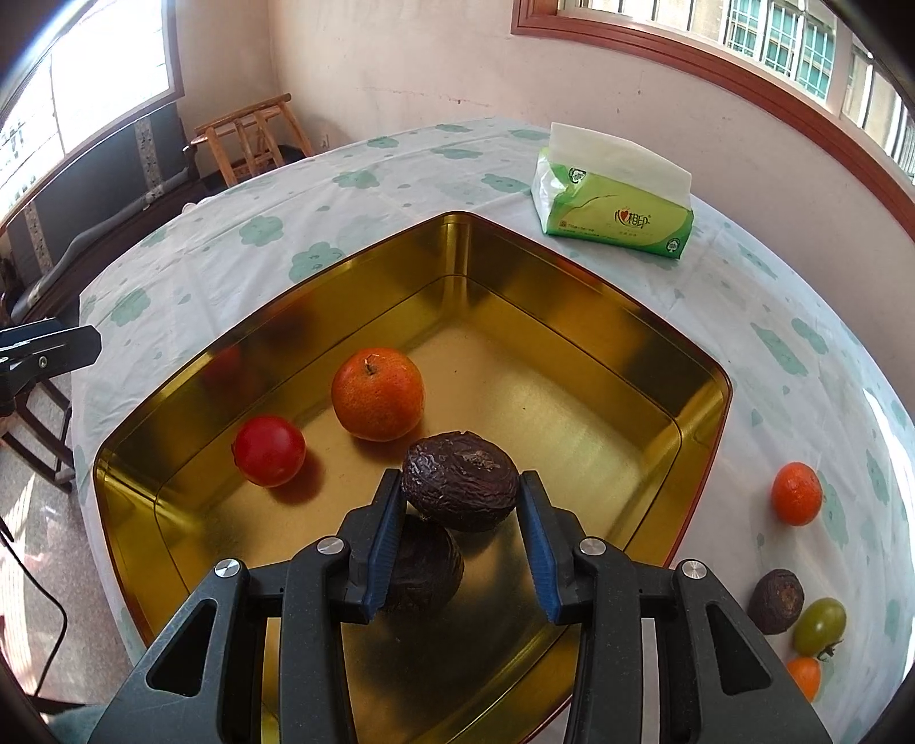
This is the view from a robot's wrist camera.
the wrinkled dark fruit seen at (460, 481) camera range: 103 mm
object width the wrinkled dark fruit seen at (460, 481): 38 mm
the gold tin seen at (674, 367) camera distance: 147 mm
